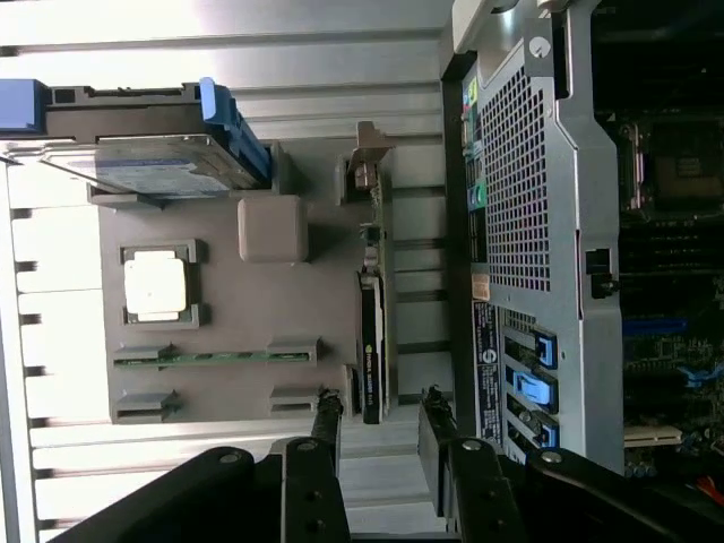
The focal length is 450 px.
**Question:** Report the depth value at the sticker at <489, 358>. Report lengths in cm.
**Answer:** That's 32.8 cm.

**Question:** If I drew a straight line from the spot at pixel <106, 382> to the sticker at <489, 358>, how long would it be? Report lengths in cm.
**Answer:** About 29.0 cm apart.

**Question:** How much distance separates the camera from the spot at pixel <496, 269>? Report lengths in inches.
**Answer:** About 10.7 in from the camera.

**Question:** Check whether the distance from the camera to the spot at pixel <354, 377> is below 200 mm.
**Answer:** No

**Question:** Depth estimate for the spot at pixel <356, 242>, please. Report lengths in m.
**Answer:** About 0.336 m from the camera.

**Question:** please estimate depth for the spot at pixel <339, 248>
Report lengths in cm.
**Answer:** 33.5 cm or so.

